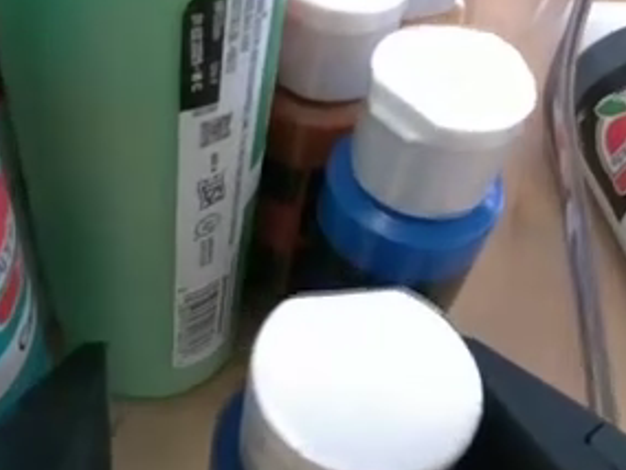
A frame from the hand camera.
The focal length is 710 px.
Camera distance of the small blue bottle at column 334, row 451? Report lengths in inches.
about 3.0 inches
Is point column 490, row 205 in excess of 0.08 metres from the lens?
yes
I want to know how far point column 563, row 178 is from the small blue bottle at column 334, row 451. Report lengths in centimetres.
about 20.4 centimetres
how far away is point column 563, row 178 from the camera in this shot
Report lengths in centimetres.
about 25.9 centimetres
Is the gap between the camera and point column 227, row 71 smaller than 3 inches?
no
